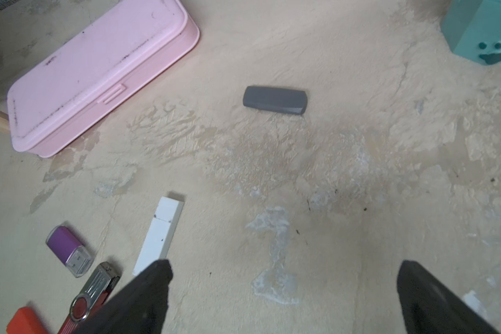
The planar move that aligns the end effector with the pink case at pixel (146,32) is 13 centimeters to the left and 7 centimeters up.
Looking down the gripper's axis, the fingertips are behind the pink case at pixel (146,32) by 19 centimeters.
